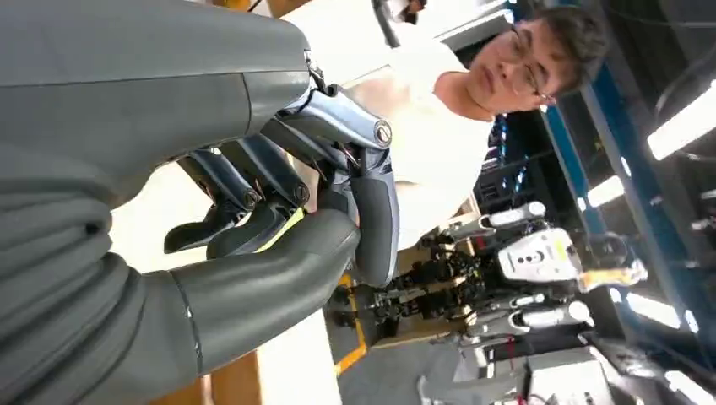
**Question:** The spot at pixel (573, 263) is how far from the camera? Measure in metres. Tell me briefly.
**Answer:** I'd estimate 1.75 meters.

**Question:** Depth reading at the spot at pixel (583, 243)? Measure in metres. Tell me briefly.
**Answer:** Close to 1.87 meters.

**Question:** Which has the larger depth value, the spot at pixel (579, 274) or the spot at pixel (421, 143)? Tell me briefly.
**Answer:** The spot at pixel (579, 274) is further.

**Question:** What is the Euclidean distance between the spot at pixel (507, 228) and the spot at pixel (421, 143)? Measure in metres. Tell me briefly.
**Answer:** I'd say 1.47 meters.

**Question:** Please estimate how far the spot at pixel (573, 263) lies from the spot at pixel (629, 267). Measure in metres. Tell me briefly.
**Answer:** About 0.25 meters apart.

**Question:** Give me the range from the camera to the spot at pixel (629, 267). Measure in metres. Tell me briefly.
**Answer:** I'd estimate 1.72 meters.

**Question:** Next: the spot at pixel (650, 214) or the spot at pixel (507, 228), which is closer to the camera? Tell me briefly.
**Answer:** The spot at pixel (507, 228) is the nearer one.

